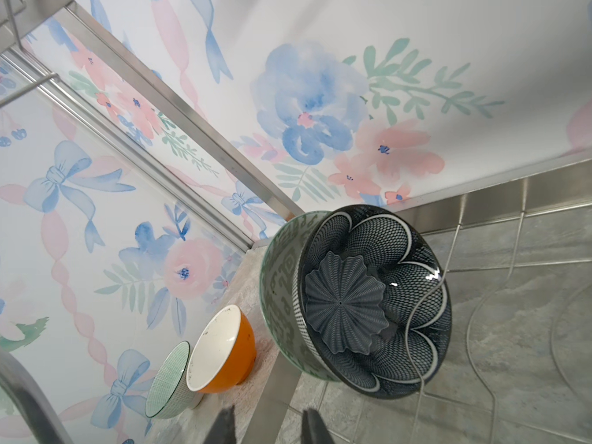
The navy petal bowl near (370, 303) is located 0.16m from the end effector's fingertips.
